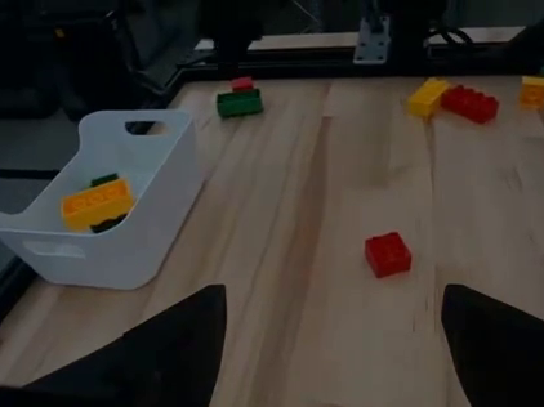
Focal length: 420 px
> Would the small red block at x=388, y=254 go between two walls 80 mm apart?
yep
